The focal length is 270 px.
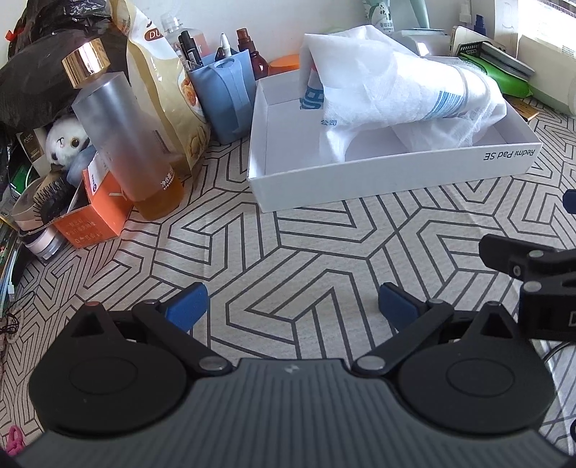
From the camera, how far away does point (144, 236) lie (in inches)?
9.23

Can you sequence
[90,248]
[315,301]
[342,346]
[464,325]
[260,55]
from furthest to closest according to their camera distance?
[260,55] → [90,248] → [315,301] → [342,346] → [464,325]

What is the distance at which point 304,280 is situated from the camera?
0.570 ft

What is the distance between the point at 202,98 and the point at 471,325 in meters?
0.295

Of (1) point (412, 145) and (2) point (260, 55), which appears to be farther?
(2) point (260, 55)

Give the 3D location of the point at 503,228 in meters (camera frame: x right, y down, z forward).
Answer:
(0.165, 0.005, 0.160)

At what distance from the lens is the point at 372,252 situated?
0.176 meters

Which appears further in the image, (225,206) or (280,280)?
(225,206)

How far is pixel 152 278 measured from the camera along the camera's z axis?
0.654 feet

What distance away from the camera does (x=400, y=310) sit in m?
0.113

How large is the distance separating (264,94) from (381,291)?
26.9cm

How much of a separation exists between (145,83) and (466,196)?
285 millimetres

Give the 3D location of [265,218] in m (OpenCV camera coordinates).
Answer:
(-0.020, -0.003, 0.218)

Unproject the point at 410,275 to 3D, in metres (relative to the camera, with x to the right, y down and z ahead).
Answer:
(0.077, 0.034, 0.158)

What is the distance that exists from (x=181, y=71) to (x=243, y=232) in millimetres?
171

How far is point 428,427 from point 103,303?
25.1 cm

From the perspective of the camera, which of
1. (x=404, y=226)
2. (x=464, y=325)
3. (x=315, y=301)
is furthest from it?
(x=404, y=226)

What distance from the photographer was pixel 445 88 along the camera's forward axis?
161 mm

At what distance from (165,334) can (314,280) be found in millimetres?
116

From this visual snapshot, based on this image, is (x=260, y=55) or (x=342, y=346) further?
(x=260, y=55)

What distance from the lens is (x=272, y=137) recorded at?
278 millimetres

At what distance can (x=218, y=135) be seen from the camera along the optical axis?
29.8 cm

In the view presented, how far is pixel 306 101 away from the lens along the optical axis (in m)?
0.190
